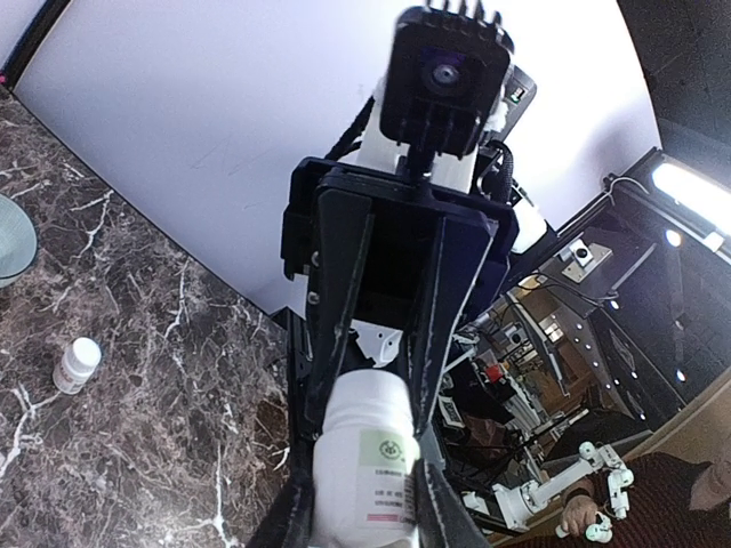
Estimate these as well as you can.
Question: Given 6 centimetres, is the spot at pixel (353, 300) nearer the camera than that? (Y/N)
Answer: N

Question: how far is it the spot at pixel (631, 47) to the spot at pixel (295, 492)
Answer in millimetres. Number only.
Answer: 928

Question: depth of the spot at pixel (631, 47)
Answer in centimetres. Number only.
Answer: 58

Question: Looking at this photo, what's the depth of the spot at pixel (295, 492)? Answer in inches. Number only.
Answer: 3

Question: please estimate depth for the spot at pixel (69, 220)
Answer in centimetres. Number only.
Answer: 42

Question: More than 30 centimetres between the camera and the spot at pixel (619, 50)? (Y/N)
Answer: Y

